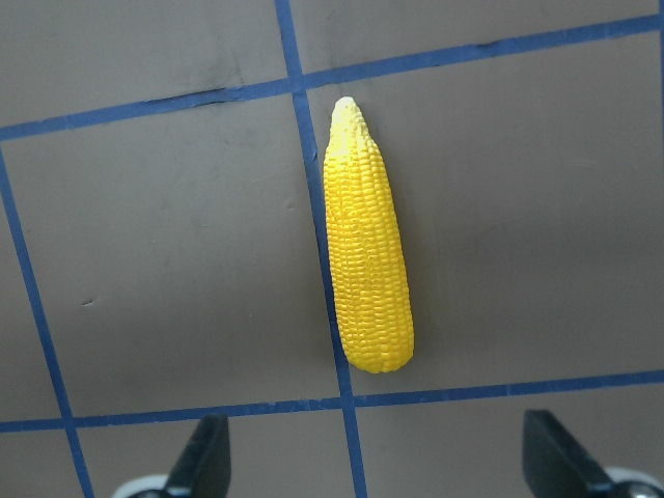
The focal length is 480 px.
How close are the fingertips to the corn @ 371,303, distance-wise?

The distance from the fingertips to the corn @ 371,303 is 0.151 m.

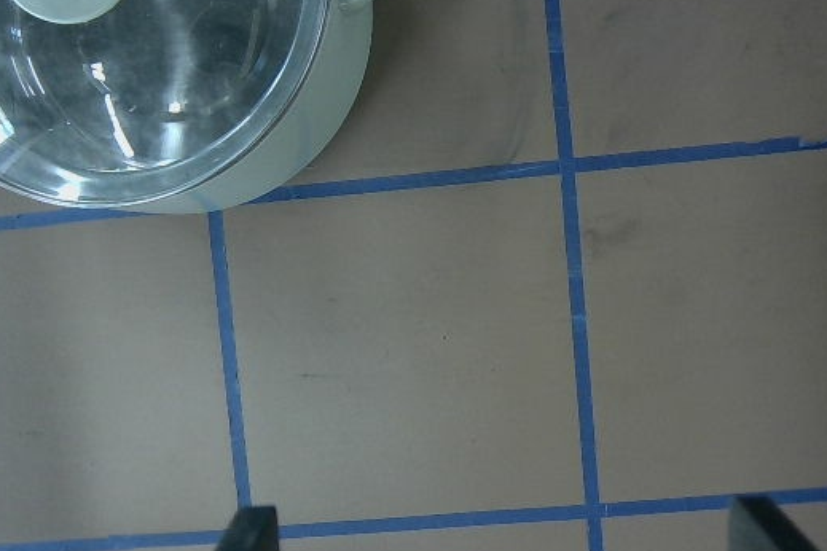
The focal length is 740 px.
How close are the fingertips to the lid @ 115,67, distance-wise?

The distance from the fingertips to the lid @ 115,67 is 0.393 m.

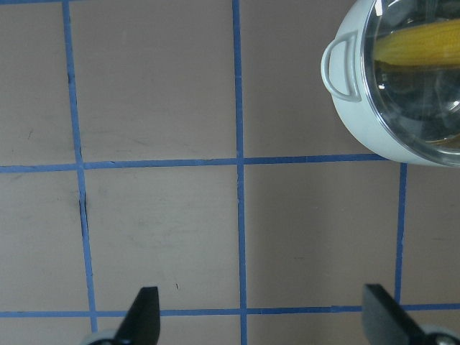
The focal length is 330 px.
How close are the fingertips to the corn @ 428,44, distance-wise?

The distance from the fingertips to the corn @ 428,44 is 0.366 m.

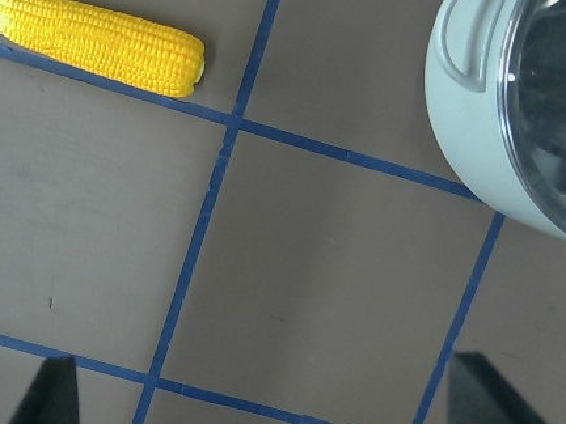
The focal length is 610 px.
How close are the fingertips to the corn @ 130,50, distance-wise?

The distance from the fingertips to the corn @ 130,50 is 0.319 m.

